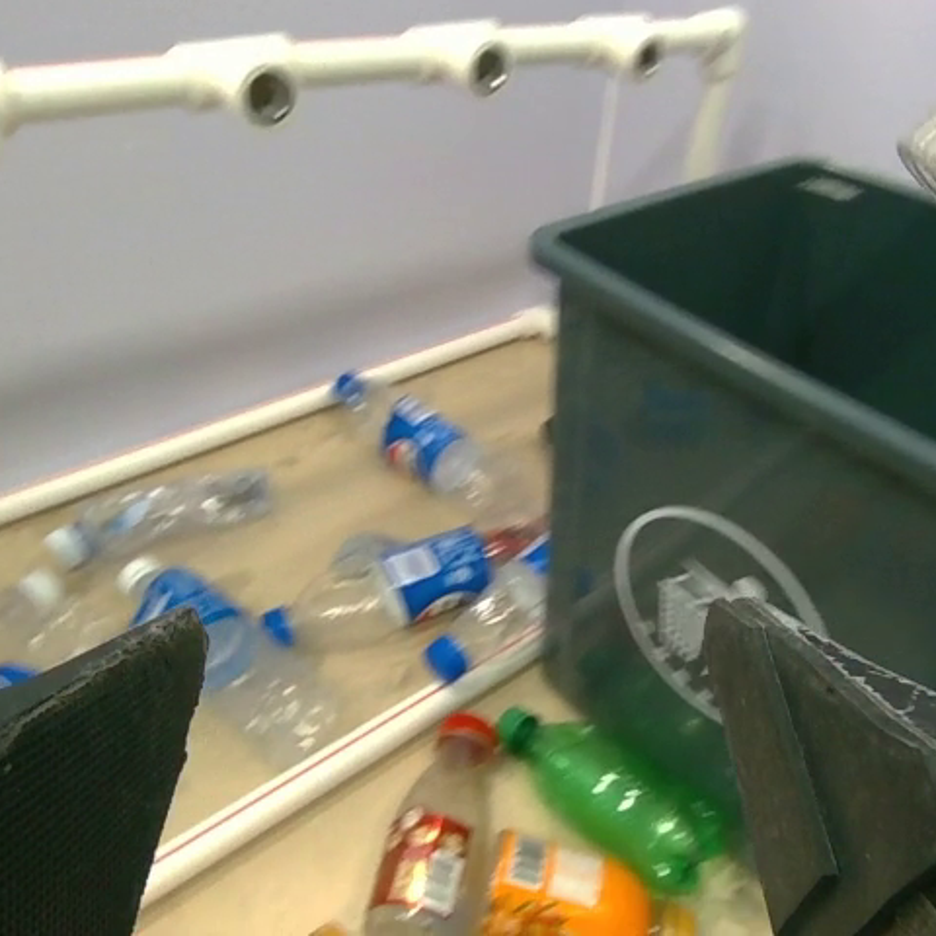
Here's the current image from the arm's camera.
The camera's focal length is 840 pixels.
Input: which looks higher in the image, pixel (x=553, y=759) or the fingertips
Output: The fingertips are higher in the image.
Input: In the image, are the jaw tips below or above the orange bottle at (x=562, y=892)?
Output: The jaw tips appear above the orange bottle at (x=562, y=892) in the image.
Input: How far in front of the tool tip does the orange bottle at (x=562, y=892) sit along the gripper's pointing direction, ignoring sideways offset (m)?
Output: 0.052 meters in the pointing direction.
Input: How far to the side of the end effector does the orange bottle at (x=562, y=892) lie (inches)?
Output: Roughly 1.3 inches to the right for the orange bottle at (x=562, y=892).
